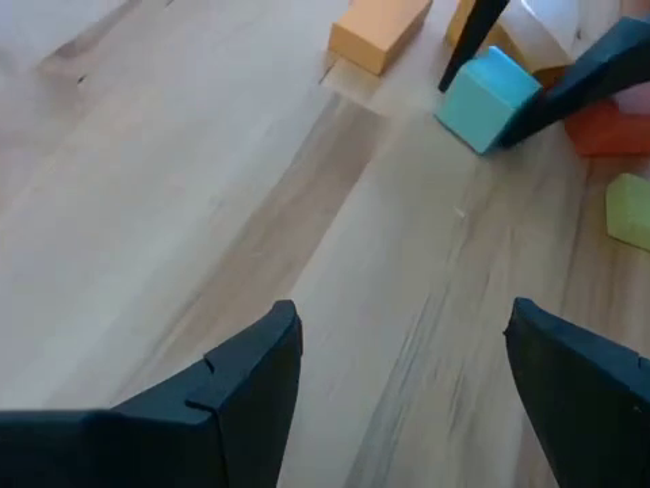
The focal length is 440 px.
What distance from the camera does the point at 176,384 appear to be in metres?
0.068

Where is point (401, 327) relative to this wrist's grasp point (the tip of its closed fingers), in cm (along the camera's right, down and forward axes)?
(0.8, 1.0, 4.9)

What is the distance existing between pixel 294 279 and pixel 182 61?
111 millimetres

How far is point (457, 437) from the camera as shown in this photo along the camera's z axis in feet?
0.466

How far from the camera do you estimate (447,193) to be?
18.8 cm

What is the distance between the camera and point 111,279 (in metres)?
0.148

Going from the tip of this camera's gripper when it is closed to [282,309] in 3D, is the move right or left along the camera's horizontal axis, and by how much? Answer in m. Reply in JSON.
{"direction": "left", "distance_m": 0.029}

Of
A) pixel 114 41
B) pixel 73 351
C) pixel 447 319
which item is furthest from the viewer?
pixel 114 41

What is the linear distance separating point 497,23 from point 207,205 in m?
0.161

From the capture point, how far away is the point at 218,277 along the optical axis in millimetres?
154

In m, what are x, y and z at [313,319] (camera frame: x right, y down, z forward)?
(-0.004, 0.026, 0.153)

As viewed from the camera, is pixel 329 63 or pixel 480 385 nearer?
pixel 480 385

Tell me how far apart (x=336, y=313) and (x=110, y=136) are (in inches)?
4.26

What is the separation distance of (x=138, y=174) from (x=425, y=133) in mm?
123

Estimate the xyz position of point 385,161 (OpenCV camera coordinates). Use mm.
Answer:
(27, -36, 190)

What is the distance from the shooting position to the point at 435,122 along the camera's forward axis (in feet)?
0.679

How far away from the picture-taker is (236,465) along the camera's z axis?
67 millimetres

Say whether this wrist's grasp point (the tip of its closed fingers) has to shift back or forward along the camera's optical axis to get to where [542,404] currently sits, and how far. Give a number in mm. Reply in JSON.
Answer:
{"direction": "back", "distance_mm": 24}

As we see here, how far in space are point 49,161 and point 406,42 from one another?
17.4 centimetres

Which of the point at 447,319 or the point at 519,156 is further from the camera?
the point at 519,156

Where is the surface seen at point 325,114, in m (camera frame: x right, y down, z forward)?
(0.001, -0.058, 0.196)

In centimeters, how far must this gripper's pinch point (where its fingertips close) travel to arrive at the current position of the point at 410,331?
5.1

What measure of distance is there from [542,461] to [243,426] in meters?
0.123

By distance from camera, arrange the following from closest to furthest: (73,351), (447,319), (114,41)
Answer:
(73,351), (447,319), (114,41)

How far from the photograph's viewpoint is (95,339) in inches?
5.46

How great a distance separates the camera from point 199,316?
0.147m

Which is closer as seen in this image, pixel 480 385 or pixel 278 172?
pixel 480 385
